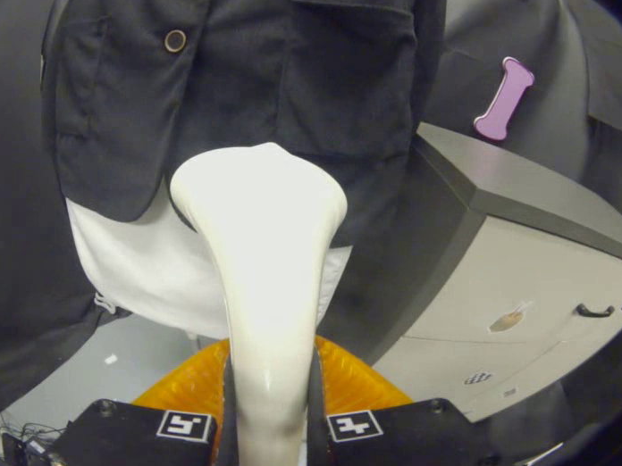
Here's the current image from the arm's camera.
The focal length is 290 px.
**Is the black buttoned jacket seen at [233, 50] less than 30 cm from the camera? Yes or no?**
yes

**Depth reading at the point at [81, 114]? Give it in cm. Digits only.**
19.3

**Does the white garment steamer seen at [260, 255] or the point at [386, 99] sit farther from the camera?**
point at [386, 99]

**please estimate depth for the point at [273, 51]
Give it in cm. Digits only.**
18.2

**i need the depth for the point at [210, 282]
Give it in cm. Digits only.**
28.6

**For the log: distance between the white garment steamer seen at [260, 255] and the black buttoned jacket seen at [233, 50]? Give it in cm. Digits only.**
18.6

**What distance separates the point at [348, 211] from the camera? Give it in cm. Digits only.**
25.2

